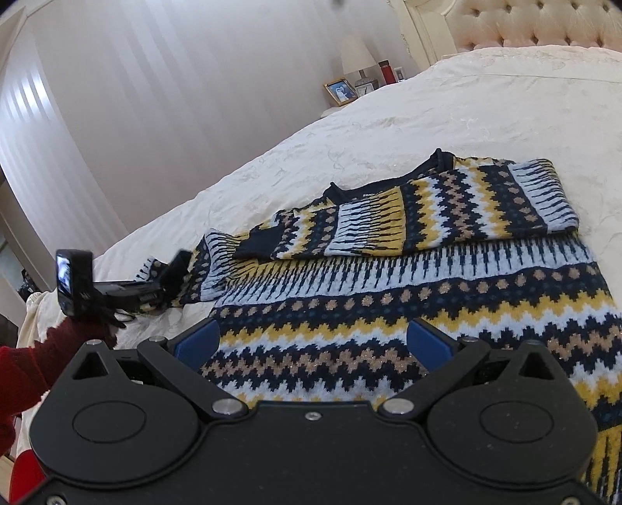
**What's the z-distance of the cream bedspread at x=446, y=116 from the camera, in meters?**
roughly 0.502 m

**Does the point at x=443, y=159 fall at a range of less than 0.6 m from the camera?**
yes

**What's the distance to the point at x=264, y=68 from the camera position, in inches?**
roughly 49.2 in

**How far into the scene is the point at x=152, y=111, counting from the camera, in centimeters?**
roughly 103.0 cm

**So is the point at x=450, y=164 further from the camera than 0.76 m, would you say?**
no

